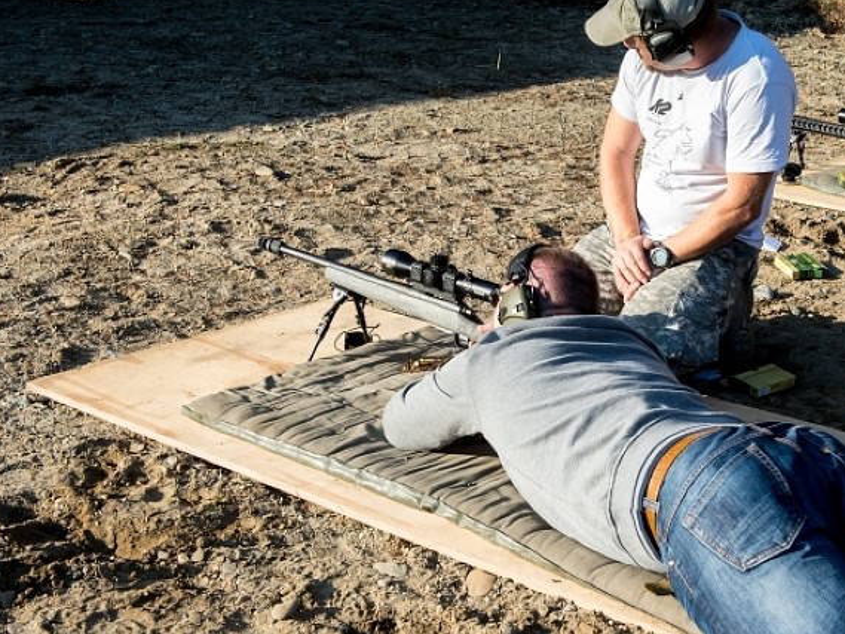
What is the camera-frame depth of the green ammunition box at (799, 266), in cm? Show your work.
Edges: (774, 266), (825, 267)
True size across the view: about 26.2 cm
Size in the image = sqrt((825 - 774)^2 + (267 - 266)^2) = 51 px
Focal length: about 1190 px
Distance from the camera = focal length * true size / size in the image = 1190 * 26.2 / 51 = 611.3 cm
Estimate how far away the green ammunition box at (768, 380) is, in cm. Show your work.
Edges: (733, 377), (795, 380)
True size across the view: about 25.5 cm
Size in the image = sqrt((795 - 733)^2 + (380 - 377)^2) = 62 px
Distance from the camera = focal length * true size / size in the image = 1190 * 25.5 / 62 = 489.4 cm
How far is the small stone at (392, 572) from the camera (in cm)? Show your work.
Edges: (372, 565), (407, 573)
True size across the view: about 10.5 cm
Size in the image = sqrt((407 - 372)^2 + (573 - 565)^2) = 36 px
Distance from the camera = focal length * true size / size in the image = 1190 * 10.5 / 36 = 347.1 cm
